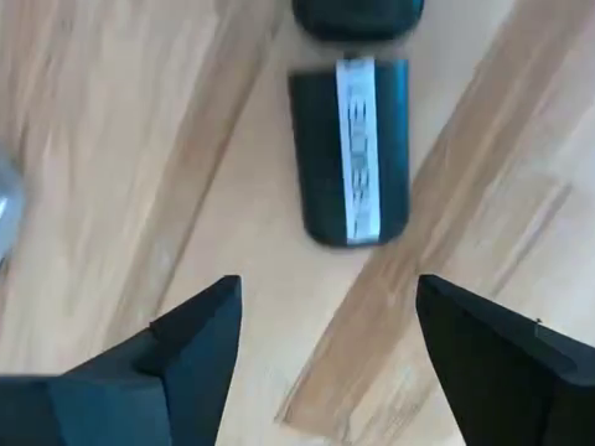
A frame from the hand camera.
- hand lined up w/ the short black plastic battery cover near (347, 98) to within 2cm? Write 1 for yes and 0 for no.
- 0
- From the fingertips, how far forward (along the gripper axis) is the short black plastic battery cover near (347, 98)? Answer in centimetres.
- 3.9cm forward.
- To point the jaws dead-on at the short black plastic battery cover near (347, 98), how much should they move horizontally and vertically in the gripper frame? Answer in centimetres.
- 0.6cm right and 5.0cm up.
